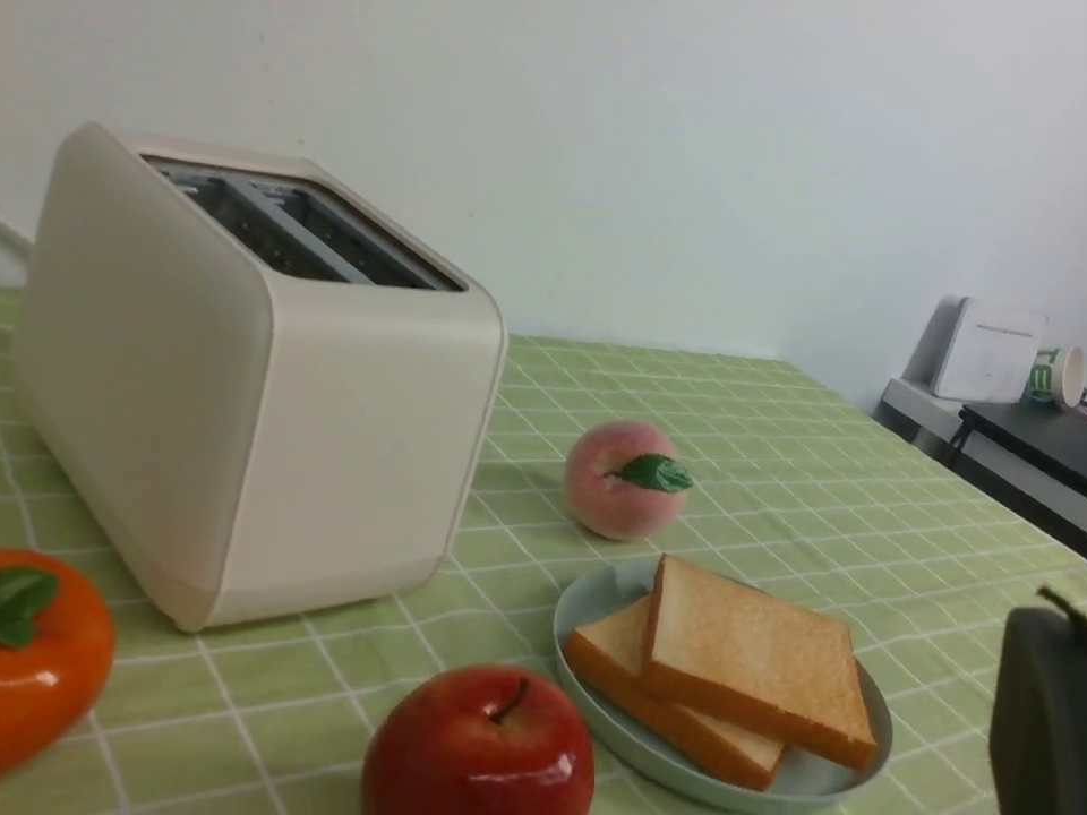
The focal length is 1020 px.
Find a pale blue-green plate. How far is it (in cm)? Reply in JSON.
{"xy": [589, 594], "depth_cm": 55.6}
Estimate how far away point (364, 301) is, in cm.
40.5
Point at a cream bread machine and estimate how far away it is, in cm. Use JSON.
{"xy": [245, 397], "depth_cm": 38.1}
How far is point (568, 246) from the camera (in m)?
0.940
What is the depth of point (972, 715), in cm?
61.8
